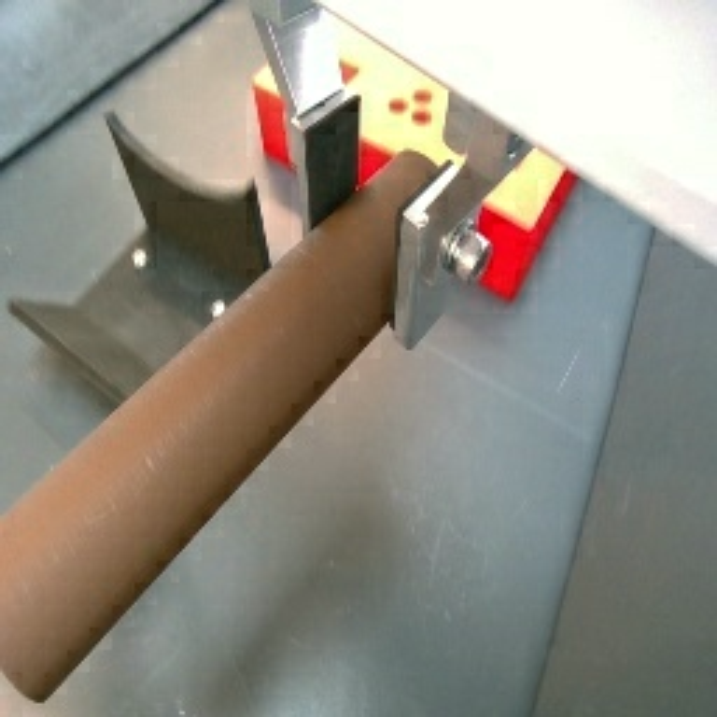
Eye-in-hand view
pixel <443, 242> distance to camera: 4.5 in
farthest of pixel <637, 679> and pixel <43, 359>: pixel <43, 359>
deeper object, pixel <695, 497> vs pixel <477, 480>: pixel <477, 480>
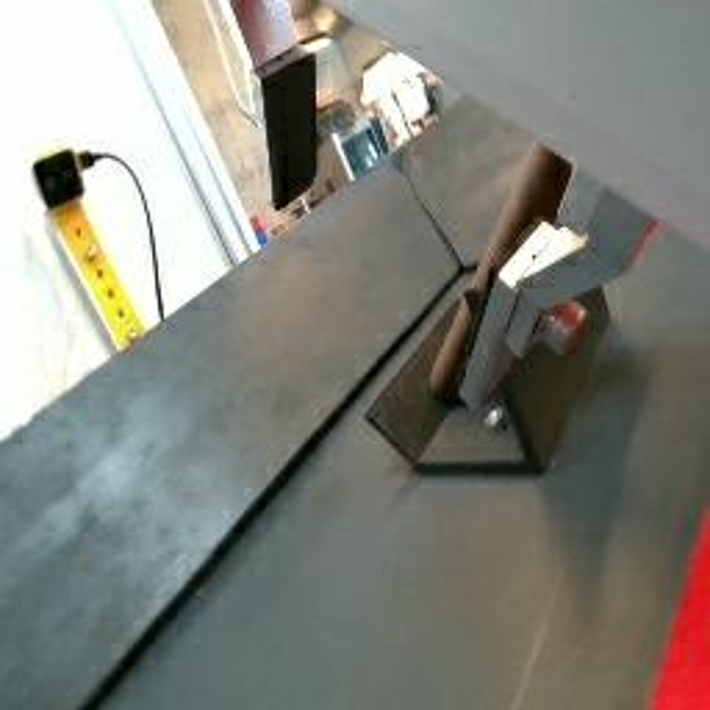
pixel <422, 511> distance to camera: 9.2 in
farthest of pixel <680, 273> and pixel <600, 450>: pixel <680, 273>
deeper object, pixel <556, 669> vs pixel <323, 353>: pixel <323, 353>
